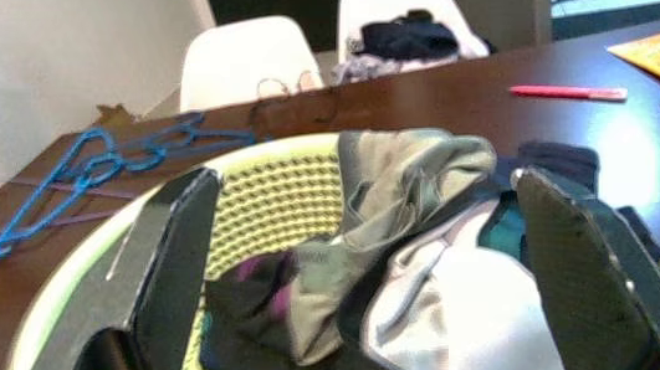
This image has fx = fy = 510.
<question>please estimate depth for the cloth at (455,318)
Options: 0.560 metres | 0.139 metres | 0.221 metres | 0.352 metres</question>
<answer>0.221 metres</answer>
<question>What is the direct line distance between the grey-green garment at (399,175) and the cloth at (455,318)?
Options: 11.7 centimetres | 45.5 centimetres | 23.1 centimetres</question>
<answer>11.7 centimetres</answer>
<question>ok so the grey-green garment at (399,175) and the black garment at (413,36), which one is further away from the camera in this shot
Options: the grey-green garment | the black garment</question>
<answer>the black garment</answer>
